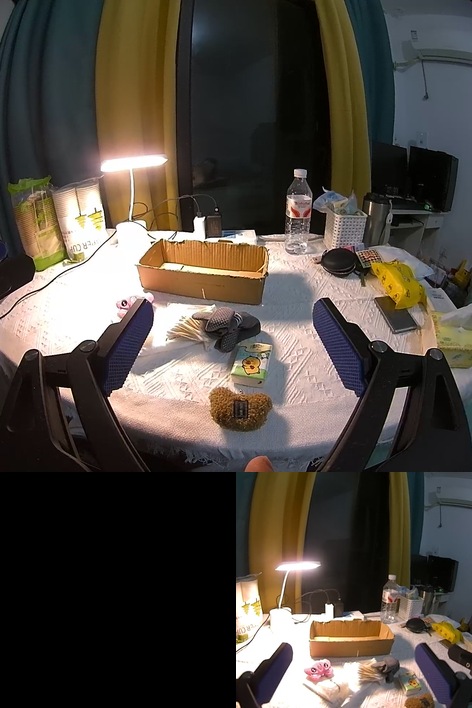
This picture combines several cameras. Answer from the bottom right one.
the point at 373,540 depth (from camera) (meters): 1.18
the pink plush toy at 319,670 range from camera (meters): 0.31
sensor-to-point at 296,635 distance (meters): 0.50
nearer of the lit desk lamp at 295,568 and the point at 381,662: point at 381,662
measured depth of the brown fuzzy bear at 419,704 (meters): 0.21
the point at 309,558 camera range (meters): 0.93
